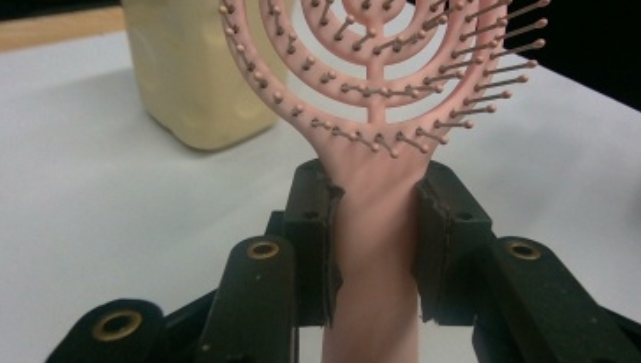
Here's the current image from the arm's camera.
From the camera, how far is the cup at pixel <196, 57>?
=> 0.207 m
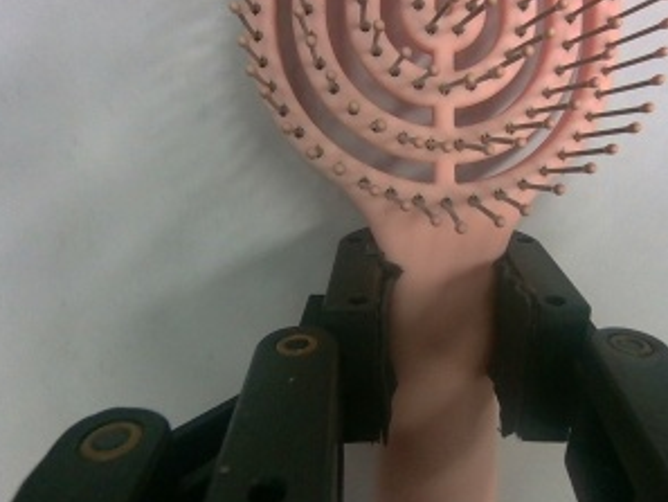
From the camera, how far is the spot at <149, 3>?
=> 0.100 m
